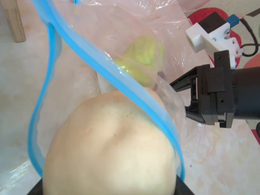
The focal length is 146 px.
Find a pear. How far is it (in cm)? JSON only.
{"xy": [107, 158], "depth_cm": 6.4}
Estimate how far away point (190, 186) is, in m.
0.241
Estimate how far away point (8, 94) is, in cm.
18.2
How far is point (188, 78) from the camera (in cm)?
19.5
